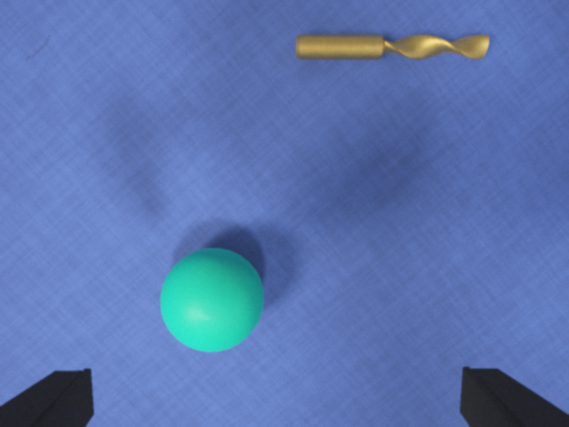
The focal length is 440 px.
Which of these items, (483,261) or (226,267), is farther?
(483,261)

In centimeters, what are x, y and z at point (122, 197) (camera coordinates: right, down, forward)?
(-6.8, -0.7, 18.7)

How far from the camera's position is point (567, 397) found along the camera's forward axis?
0.21 m

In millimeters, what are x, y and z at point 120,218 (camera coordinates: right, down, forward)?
(-70, 2, 188)

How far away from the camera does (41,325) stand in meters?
0.19

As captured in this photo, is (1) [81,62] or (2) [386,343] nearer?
(1) [81,62]

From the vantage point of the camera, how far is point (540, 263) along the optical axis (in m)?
0.20

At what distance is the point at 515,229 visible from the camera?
0.641 feet

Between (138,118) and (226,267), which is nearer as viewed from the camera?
(226,267)

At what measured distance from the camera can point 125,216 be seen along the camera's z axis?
0.19m

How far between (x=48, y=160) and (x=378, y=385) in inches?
6.86

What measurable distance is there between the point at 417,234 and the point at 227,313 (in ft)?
0.30

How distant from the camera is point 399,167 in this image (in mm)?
190

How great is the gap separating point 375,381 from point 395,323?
2.9cm

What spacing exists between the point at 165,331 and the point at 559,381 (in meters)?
0.18

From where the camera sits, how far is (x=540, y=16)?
183mm

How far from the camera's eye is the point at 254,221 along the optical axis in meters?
0.19

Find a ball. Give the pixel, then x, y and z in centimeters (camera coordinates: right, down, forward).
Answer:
[212, 300], at (-2.5, 3.0, 15.5)
